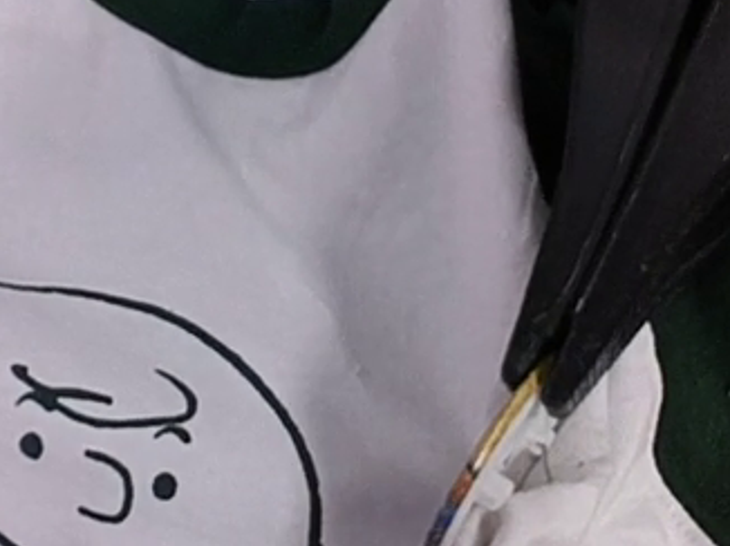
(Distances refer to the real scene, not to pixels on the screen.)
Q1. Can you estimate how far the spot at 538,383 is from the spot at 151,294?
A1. About 8 cm.

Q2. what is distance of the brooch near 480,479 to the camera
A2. The depth is 10 cm.

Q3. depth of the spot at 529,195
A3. Depth: 14 cm.

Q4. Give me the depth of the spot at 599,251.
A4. 10 cm.

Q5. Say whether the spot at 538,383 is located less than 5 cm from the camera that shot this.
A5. nope

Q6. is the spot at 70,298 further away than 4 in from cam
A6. yep

